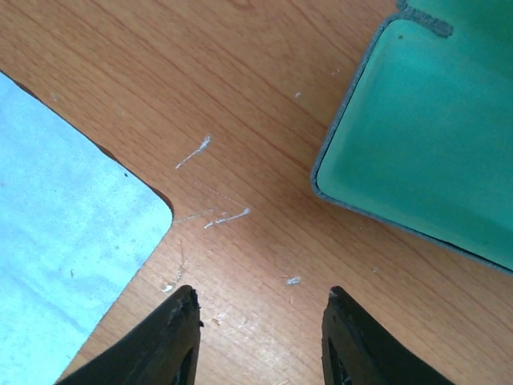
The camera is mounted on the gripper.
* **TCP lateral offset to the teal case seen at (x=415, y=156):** 59 millimetres right.
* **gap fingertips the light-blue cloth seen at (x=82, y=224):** 87 millimetres.
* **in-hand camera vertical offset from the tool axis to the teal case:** 30 millimetres up.
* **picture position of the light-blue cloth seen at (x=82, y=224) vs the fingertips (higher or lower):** Higher.
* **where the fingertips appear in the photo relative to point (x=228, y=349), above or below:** Above.
